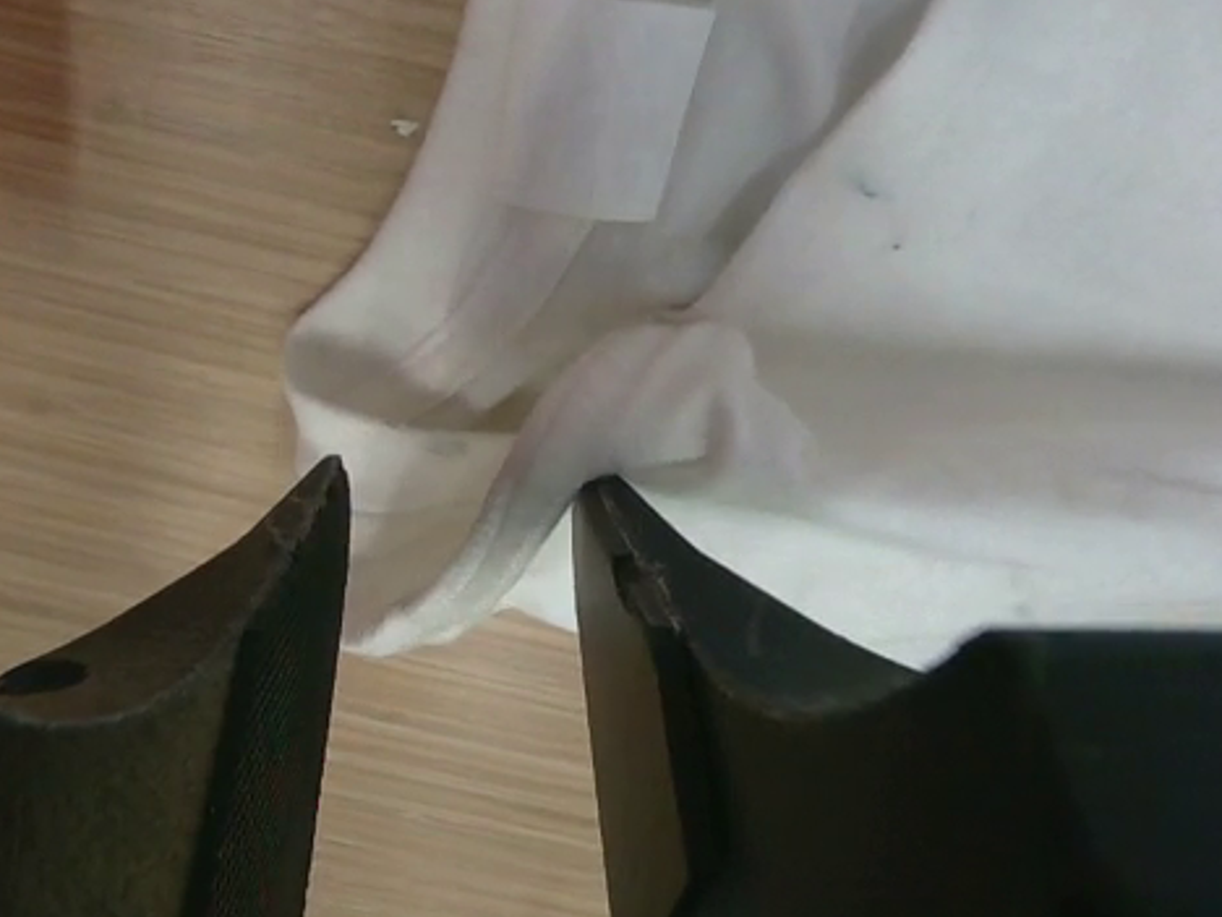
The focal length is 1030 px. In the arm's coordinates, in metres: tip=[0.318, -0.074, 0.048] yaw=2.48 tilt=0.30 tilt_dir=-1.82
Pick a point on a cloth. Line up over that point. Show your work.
Cloth: pixel (938, 327)
Going straight down, the gripper lands at: (489, 372)
Gap right in the image ≈ 0.069 m
Gap up in the image ≈ 0.016 m
Image right, in the arm's axes = (cos(yaw), sin(yaw)) = (cos(2.48), sin(2.48)) = (-0.789, 0.614)
Image up, in the arm's axes = (-sin(yaw), cos(yaw)) = (-0.614, -0.789)
Move = gap right × image right + gap up × image up = 0.069 × (-0.789, 0.614) + 0.016 × (-0.614, -0.789) = (-0.064, 0.030) m
Target = tip + move = (0.318, -0.074) + (-0.064, 0.030) = (0.254, -0.044) m
Length of the move = √((-0.064)² + 0.030²) = 0.071 m
Lined up to begin with (within 0.02 m)? 0.071 ≥ 0.02, so no
